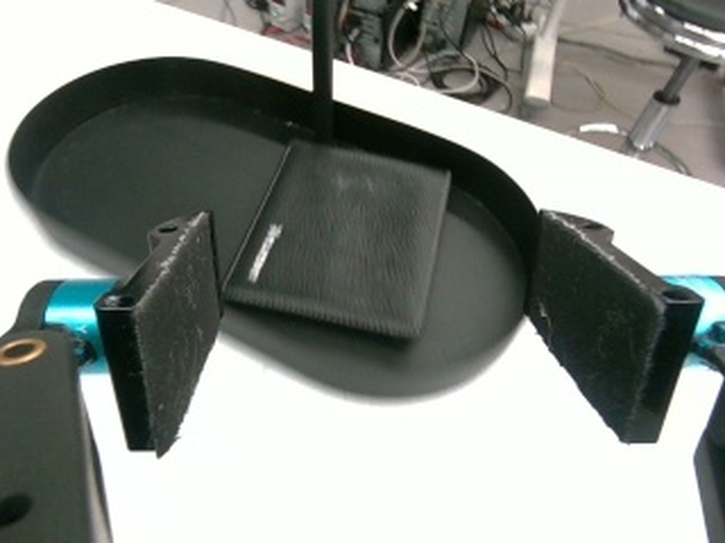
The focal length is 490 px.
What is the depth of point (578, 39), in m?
1.651
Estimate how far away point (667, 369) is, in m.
0.077
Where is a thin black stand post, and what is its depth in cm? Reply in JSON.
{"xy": [320, 69], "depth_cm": 26.4}
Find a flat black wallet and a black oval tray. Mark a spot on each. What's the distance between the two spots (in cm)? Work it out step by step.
Flat black wallet: pixel (347, 238), depth ≈ 24.4 cm
Black oval tray: pixel (82, 114), depth ≈ 30.9 cm
Gap in the image plane ≈ 18.5 cm
Depth gap = 30.9 - 24.4 = 6.5 cm
Straight-line distance = sqrt(gap in the image plane^2 + depth gap^2) = sqrt(18.5^2 + 6.5^2) = 19.6 cm
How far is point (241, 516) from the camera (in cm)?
18.2
